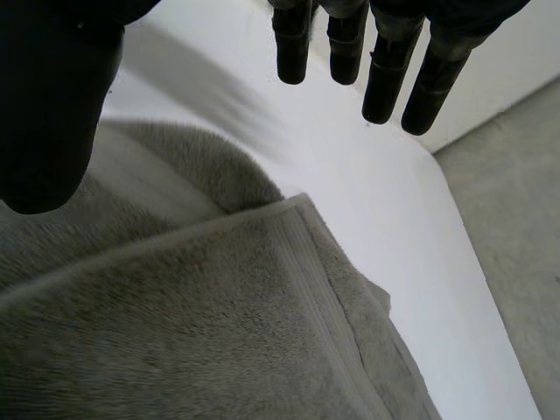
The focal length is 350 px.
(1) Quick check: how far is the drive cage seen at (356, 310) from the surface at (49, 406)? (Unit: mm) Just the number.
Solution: not in this picture
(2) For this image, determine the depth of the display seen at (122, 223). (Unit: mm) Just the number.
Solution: not in this picture
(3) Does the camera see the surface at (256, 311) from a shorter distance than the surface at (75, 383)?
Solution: no
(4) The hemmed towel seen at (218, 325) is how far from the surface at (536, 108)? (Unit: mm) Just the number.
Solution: 764
